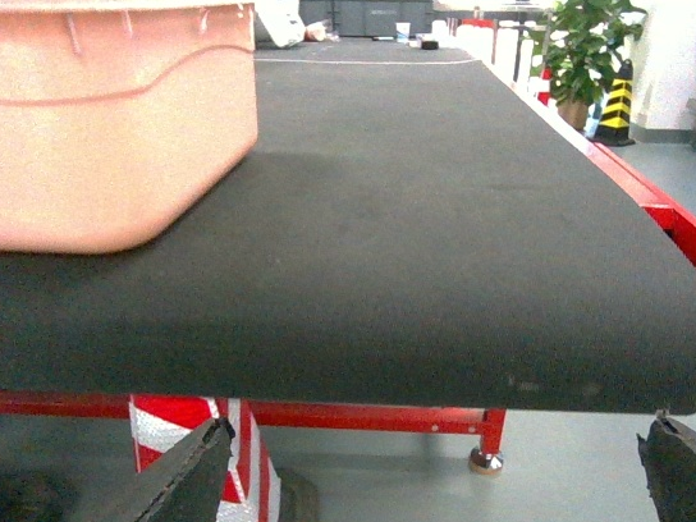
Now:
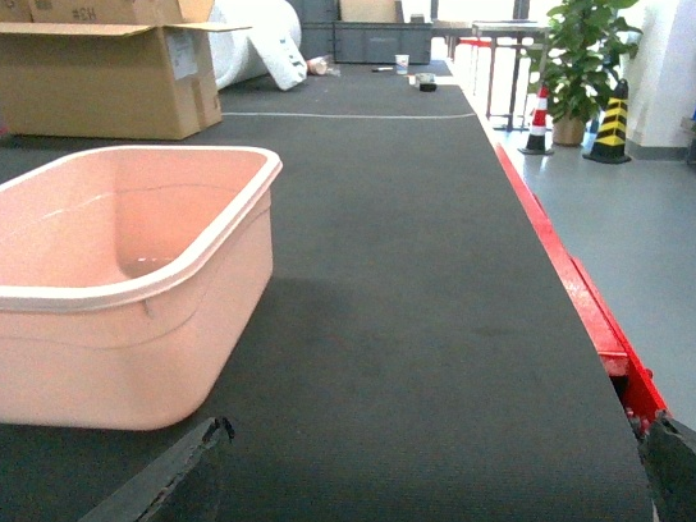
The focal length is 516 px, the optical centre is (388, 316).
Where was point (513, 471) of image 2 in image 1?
[546, 295]
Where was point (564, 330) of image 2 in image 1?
[595, 188]
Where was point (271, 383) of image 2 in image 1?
[247, 222]
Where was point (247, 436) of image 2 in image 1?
[213, 262]
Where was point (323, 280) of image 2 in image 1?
[314, 155]
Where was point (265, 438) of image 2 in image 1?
[235, 264]
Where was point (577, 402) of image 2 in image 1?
[619, 237]
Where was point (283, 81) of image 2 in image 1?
[279, 37]
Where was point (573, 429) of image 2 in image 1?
[617, 258]
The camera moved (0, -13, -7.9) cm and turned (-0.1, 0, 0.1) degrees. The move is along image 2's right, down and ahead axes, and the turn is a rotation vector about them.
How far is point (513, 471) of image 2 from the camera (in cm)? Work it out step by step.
Match in image 1: (546, 295)
Lens distortion: small
Without the rotation = (546, 295) rotated by (0.1, 0, -0.1) degrees = (546, 294)
Disparity in y = 294 − 471 = -177 px
Pixels from centre = 294 − 316 = -22 px
Depth = (focal length × move down − pixels from centre × move ahead) / disparity = (516 × (-13) − (-22) × (-7.9)) / (-177) = (-6708 − 173.8) / (-177) = -6881.8 / (-177) = 38.9 cm
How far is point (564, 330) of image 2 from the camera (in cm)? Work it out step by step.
Match in image 1: (595, 188)
Lens distortion: small
Without the rotation = (595, 188) rotated by (0.1, 0, -0.1) degrees = (595, 187)
Disparity in y = 187 − 330 = -143 px
Pixels from centre = 187 − 316 = -129 px
Depth = (focal length × move down − pixels from centre × move ahead) / disparity = (516 × (-13) − (-129) × (-7.9)) / (-143) = (-6708 − 1019.1) / (-143) = -7727.1 / (-143) = 54.0 cm
